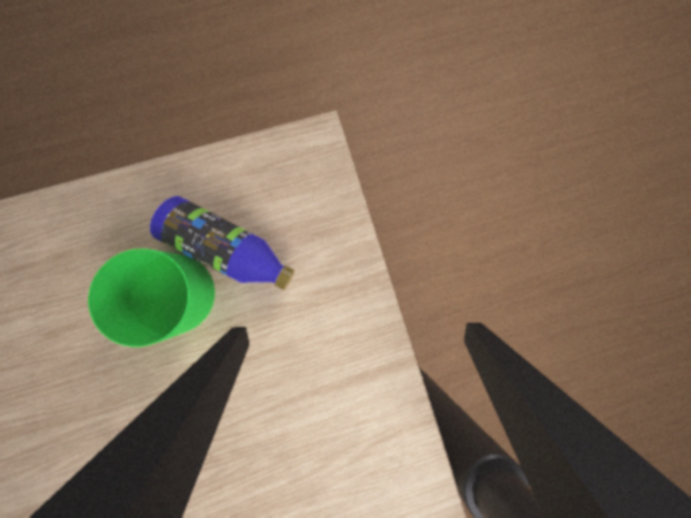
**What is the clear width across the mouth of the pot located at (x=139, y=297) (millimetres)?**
105

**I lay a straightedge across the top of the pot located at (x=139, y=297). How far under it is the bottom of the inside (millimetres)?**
63

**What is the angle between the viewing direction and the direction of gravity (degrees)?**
5

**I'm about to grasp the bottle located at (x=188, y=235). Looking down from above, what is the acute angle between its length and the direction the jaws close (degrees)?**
29

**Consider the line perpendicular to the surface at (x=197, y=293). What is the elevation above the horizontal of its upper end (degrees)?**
0

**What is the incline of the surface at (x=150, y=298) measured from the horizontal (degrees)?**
0

